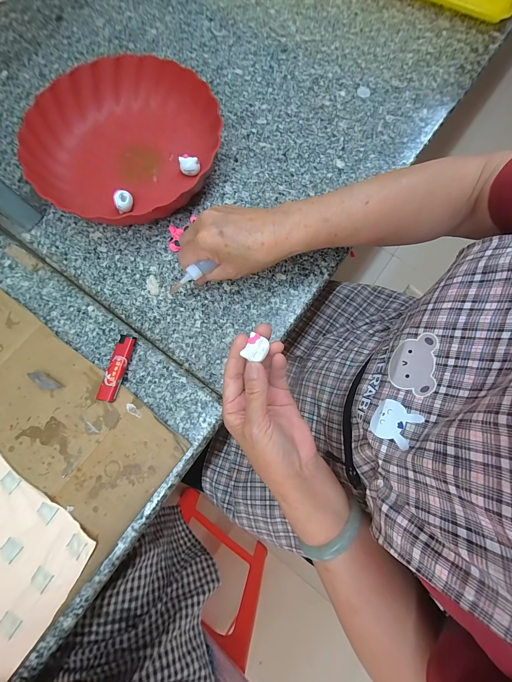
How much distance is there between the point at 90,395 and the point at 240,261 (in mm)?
219

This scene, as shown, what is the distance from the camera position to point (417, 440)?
191mm

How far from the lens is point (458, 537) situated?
0.492 feet

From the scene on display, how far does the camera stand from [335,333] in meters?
0.45

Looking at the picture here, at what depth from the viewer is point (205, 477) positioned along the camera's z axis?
1.467ft

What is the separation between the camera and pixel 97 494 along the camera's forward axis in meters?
0.27

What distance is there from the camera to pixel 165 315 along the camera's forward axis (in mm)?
324

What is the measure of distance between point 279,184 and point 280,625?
1833 mm

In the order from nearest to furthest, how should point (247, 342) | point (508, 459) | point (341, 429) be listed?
1. point (508, 459)
2. point (247, 342)
3. point (341, 429)

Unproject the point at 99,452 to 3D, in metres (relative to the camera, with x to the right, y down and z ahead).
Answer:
(-0.166, 0.118, 0.282)

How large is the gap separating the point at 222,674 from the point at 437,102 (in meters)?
0.99

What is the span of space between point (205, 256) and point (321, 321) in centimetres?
26.9

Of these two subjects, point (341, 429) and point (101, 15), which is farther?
point (101, 15)

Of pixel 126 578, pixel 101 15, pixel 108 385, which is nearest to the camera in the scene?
pixel 108 385

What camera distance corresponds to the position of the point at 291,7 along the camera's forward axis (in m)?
0.45

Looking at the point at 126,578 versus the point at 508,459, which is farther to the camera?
the point at 126,578

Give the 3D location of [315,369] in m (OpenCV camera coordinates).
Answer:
(0.092, 0.045, 0.415)

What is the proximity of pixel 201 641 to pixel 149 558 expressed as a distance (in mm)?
158

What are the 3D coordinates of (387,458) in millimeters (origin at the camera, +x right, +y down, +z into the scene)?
(101, 90, 204)

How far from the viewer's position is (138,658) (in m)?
0.35

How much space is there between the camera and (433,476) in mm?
169

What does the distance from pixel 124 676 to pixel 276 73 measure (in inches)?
34.51
